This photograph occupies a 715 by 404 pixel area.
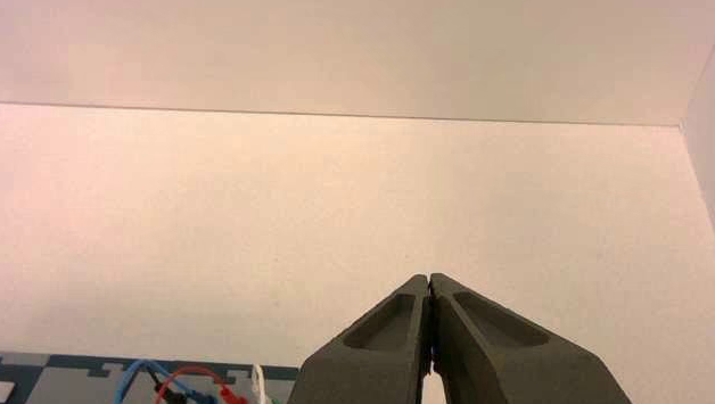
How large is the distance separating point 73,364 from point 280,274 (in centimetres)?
19.5

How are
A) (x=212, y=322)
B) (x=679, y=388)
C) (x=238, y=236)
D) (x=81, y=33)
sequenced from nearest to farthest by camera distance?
(x=679, y=388) < (x=212, y=322) < (x=238, y=236) < (x=81, y=33)

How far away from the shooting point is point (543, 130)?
60.7cm

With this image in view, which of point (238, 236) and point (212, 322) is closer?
point (212, 322)

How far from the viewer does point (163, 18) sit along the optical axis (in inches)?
24.24

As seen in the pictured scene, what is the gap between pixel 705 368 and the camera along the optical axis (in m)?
0.395

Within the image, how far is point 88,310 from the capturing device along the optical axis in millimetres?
524

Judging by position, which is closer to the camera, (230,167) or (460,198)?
(460,198)

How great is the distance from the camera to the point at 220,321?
0.493m

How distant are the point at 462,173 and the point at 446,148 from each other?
4.8 cm

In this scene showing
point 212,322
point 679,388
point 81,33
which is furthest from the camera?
point 81,33

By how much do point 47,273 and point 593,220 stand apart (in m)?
0.605

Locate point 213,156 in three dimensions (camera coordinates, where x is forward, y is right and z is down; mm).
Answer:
(650, -185, -59)

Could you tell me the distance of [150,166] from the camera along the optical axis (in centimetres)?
65.2

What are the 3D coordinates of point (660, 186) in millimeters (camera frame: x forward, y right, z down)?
(526, 350, -18)

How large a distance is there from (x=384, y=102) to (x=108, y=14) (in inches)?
14.01

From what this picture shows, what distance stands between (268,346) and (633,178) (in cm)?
44.6

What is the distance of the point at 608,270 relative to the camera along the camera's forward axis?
46.9 cm

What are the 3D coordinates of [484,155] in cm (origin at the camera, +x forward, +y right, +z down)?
(59.2, 15.9, -5.8)

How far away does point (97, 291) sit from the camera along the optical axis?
0.537 meters

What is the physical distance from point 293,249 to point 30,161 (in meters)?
0.413

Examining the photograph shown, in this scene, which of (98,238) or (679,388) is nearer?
(679,388)

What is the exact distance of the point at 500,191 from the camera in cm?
55.1
